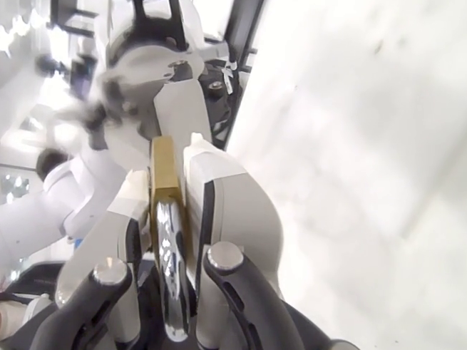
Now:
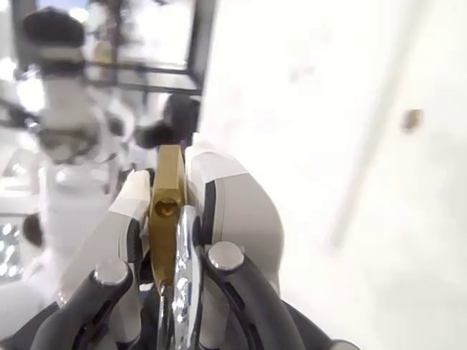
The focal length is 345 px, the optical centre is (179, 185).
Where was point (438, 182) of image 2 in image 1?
out of view
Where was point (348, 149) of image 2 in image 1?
[436, 132]
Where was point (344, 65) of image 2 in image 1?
[444, 41]
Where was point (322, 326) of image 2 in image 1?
[370, 316]
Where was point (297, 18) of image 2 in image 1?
out of view
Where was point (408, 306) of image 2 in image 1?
out of view
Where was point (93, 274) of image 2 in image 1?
on the gripper
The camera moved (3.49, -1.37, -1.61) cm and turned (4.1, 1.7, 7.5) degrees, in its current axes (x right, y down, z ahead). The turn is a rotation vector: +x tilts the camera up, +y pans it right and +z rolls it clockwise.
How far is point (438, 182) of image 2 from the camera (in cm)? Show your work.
Same point in image 1: out of view, so can't triangulate
Depth by eye ≈ 16.9 cm
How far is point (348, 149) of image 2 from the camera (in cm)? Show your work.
Same point in image 1: (436, 132)
Lens distortion: too large to triangulate
Depth by eye ≈ 23.4 cm
